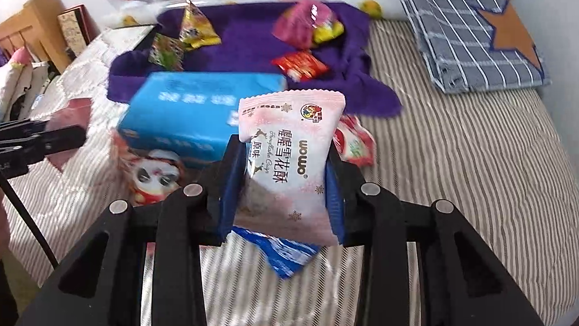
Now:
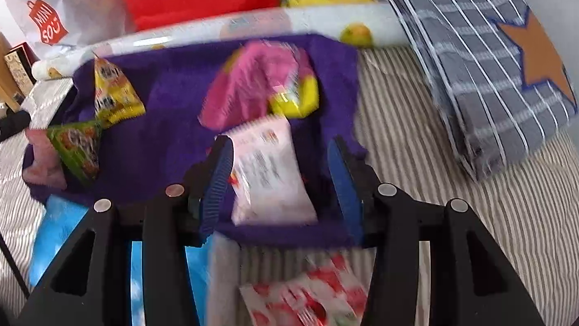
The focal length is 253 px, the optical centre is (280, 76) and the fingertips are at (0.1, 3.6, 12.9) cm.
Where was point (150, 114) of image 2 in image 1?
[225, 43]
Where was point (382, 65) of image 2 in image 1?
[387, 29]
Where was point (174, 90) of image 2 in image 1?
[242, 30]
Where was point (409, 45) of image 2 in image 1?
[407, 19]
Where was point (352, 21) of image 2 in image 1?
out of view
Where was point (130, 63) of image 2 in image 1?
[208, 12]
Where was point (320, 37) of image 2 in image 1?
[346, 5]
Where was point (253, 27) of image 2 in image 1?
out of view
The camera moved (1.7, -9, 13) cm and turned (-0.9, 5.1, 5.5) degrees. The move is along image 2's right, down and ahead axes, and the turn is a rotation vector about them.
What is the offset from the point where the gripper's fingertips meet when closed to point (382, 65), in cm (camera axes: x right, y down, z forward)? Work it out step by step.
Same point in image 1: (387, 29)
Lens distortion: too large to triangulate
Depth ≈ 28.2 cm
Right of the camera ≈ 12.1 cm
Down from the camera ≈ -1.3 cm
From the fingertips = (right, down, depth) - fingertips = (12.1, -1.3, 28.2) - (0.1, 3.6, 12.9) = (12.0, -4.9, 15.3) cm
Between the fingers? no
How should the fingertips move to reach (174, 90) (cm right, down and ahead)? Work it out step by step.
Same point in image 1: (242, 30)
Lens distortion: small
With the camera's turn undone = (242, 30) rotated by (0.9, -5.1, -5.5) degrees = (214, 30)
Disparity in y = 30 - 90 = -60 px
Pixels from centre = 30 - 76 = -46 px
Depth = (focal length × move down - pixels from centre × move ahead) / disparity = (253 × (-9) - (-46) × 13) / (-60) = (-2277 - (-598)) / (-60) = -1679 / (-60) = 28.0 cm
Right of the camera ≈ -12.5 cm
Down from the camera ≈ 1.6 cm
From the fingertips = (right, down, depth) - fingertips = (-12.5, 1.6, 28.0) - (0.1, 3.6, 12.9) = (-12.6, -2.0, 15.1) cm
Between the fingers? no
